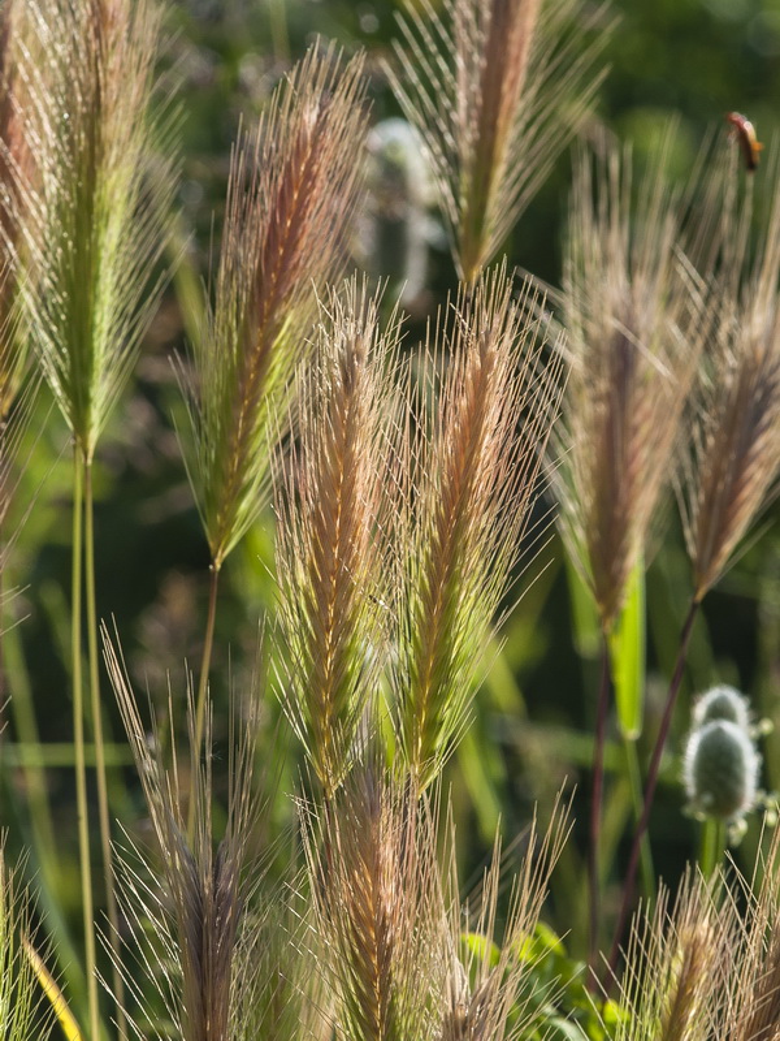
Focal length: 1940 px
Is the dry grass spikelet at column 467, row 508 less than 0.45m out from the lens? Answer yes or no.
Yes
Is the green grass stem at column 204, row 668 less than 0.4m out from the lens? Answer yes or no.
Yes
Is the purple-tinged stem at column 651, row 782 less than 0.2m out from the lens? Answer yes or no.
No
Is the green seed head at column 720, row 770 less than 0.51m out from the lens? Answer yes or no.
Yes
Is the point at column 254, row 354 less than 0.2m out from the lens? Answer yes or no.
No
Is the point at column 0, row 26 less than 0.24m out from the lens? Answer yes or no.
No
